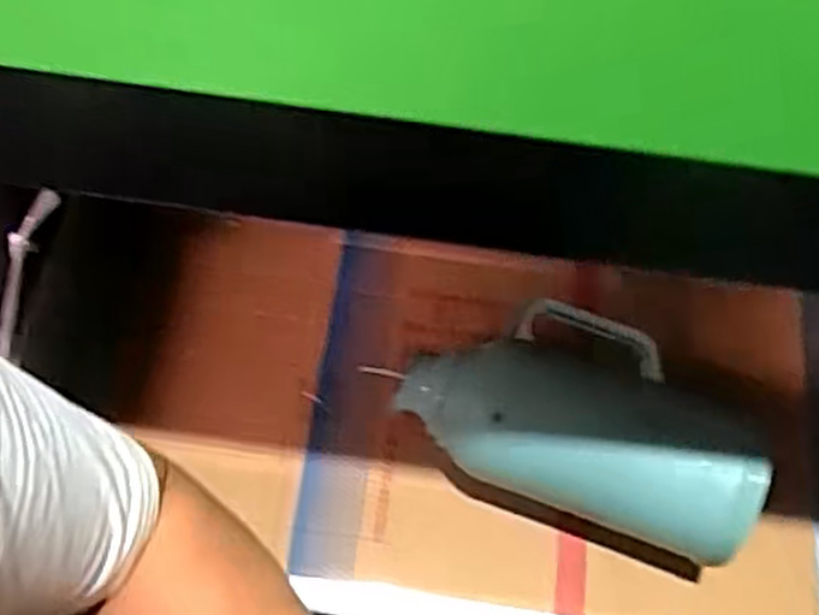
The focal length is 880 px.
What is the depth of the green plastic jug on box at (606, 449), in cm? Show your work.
Endpoints: (414, 359), (769, 494)
Real span ≈ 38.6 cm
Span in pixels = √((769 − 414)² + (494 − 359)²) = 380 px
Distance = focal length × real span / span in pixels = 880 × 38.6 / 380 = 89.4 cm
